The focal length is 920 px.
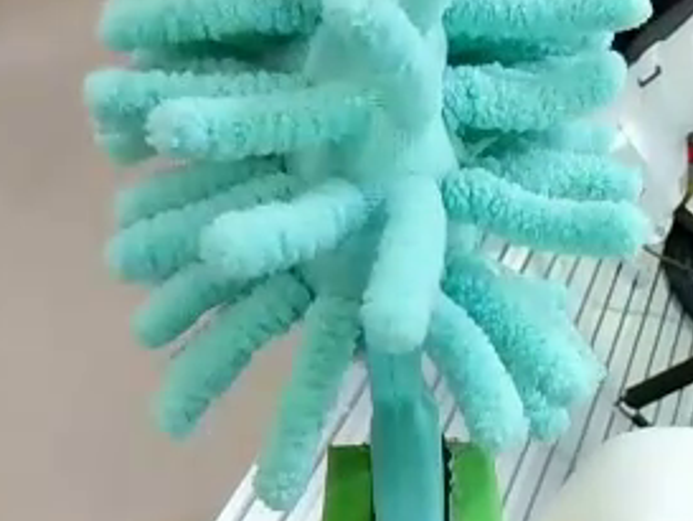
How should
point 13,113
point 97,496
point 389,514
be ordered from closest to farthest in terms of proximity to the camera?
point 389,514, point 97,496, point 13,113

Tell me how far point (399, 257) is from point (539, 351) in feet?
0.09

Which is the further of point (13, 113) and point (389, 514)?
point (13, 113)

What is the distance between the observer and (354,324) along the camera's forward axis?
4.31 inches

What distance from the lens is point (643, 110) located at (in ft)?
3.47

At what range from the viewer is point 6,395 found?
491 millimetres

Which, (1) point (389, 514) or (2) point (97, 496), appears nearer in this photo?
(1) point (389, 514)

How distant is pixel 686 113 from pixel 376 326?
103.5cm

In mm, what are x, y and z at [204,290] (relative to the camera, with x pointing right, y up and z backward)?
(-17, -4, -109)

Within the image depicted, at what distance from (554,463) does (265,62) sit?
2.809ft

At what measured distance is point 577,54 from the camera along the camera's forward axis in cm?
11.2

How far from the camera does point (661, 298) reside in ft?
3.72

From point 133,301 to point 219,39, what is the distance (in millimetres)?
476

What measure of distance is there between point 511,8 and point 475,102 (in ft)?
0.04

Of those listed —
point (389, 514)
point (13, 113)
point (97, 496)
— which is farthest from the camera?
point (13, 113)

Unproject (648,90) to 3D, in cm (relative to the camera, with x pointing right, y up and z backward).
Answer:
(35.8, 20.5, -104.6)

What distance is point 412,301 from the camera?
9.7 cm

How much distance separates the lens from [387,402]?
0.11 metres

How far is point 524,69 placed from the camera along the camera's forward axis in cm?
10.9

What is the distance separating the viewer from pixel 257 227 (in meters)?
0.09

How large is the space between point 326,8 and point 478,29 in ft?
0.07

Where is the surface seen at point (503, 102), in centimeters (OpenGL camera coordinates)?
(1.8, 1.9, -10.7)
